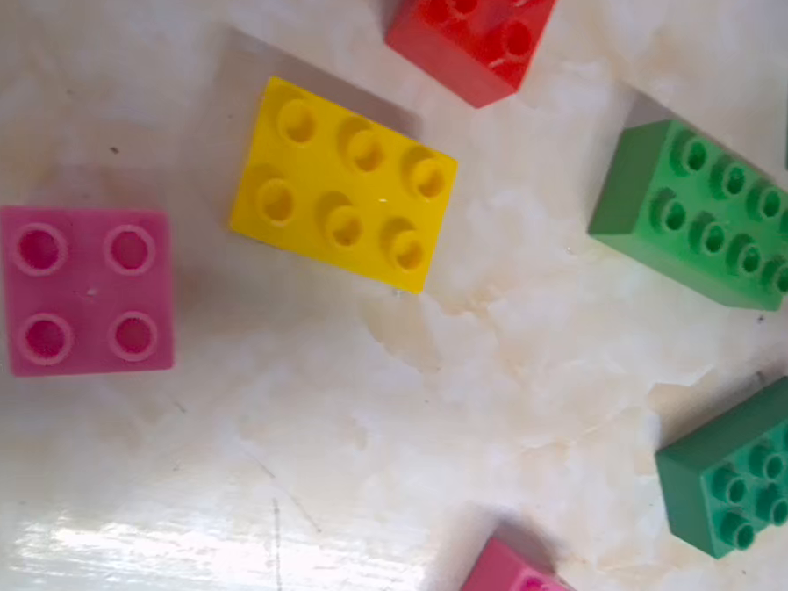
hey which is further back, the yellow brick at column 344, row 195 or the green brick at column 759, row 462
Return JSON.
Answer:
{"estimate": "green brick"}
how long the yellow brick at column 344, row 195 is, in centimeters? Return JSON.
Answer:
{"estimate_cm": 4.6}
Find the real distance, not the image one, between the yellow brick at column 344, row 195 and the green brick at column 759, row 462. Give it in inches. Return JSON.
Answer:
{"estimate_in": 6.0}
